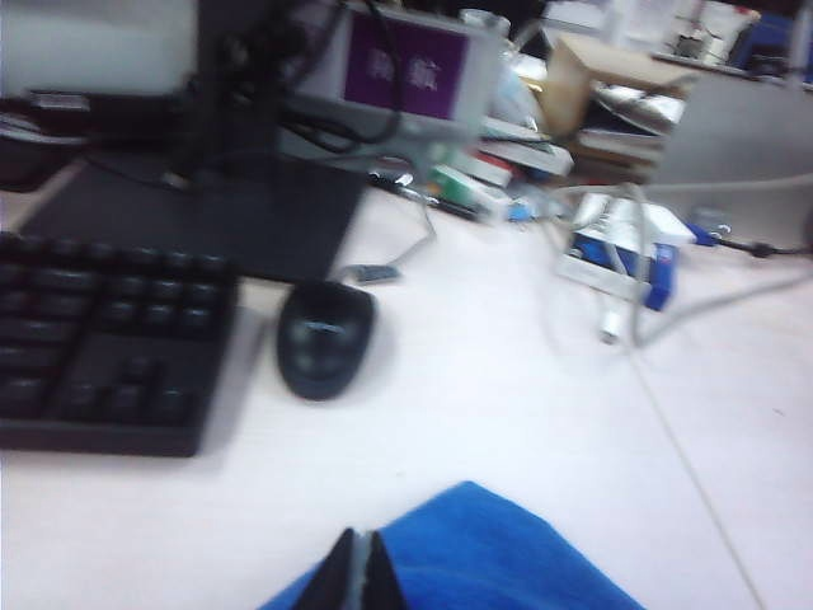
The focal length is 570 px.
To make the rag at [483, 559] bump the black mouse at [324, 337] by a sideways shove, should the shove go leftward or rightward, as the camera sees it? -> leftward
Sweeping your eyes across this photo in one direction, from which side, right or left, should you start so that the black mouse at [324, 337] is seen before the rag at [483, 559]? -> left
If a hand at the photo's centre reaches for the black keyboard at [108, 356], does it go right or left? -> left
